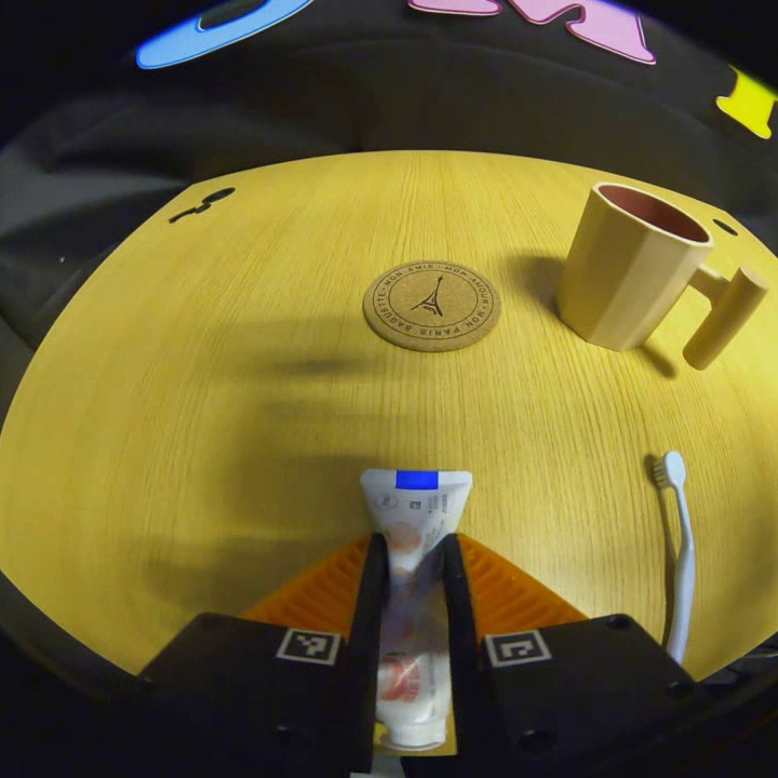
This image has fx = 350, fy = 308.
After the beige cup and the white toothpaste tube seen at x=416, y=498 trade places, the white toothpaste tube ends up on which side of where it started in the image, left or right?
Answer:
right
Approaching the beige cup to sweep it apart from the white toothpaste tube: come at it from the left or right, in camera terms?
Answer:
left
